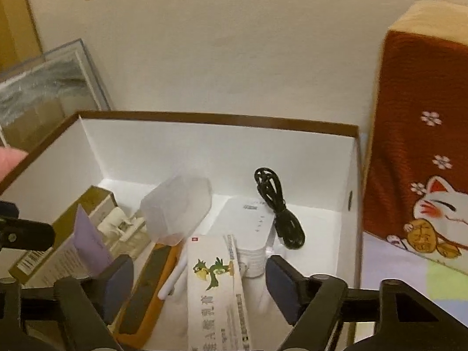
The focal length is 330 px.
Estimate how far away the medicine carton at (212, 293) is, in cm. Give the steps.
Physical size ≈ 3.9 cm
Edges: (187, 294), (243, 293)
Apparent size = √((243 − 187)² + (294 − 293)²) = 56 px
Distance = focal length × physical size / apparent size = 330 × 3.9 / 56 = 23.0 cm
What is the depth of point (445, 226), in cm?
25.0
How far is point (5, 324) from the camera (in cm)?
6.1
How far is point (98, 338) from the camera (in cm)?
6.3
